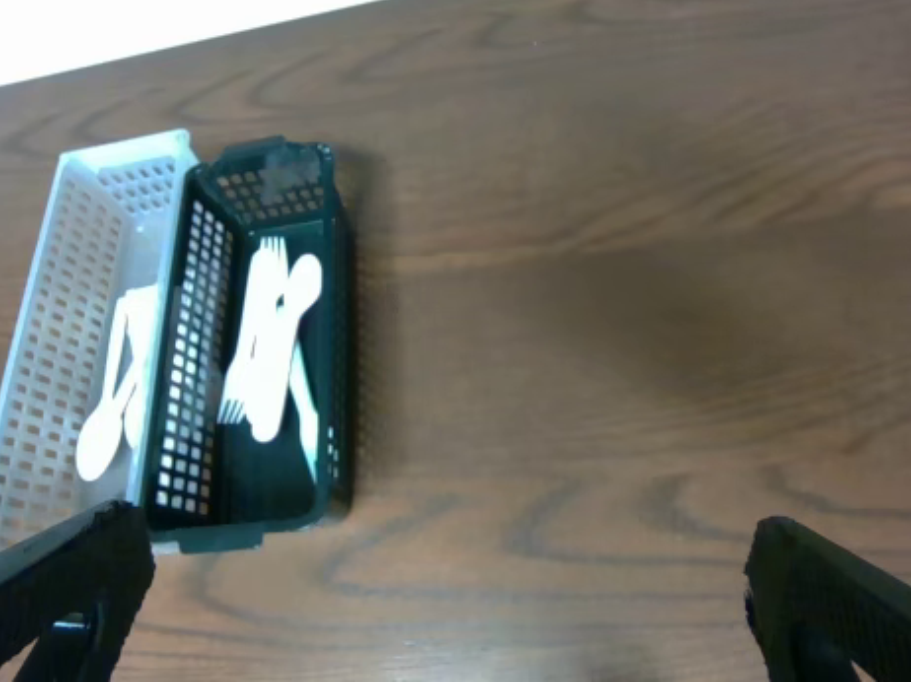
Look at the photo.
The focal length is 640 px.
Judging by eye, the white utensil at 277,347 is 509 millimetres from the camera.
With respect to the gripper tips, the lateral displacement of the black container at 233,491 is 161 millimetres to the left.
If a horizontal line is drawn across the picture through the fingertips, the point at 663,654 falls below it.
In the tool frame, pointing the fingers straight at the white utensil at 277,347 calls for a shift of 135 millimetres to the left and 157 millimetres down.
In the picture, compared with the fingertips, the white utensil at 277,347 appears higher.
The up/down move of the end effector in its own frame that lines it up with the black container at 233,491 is 244 millimetres down.
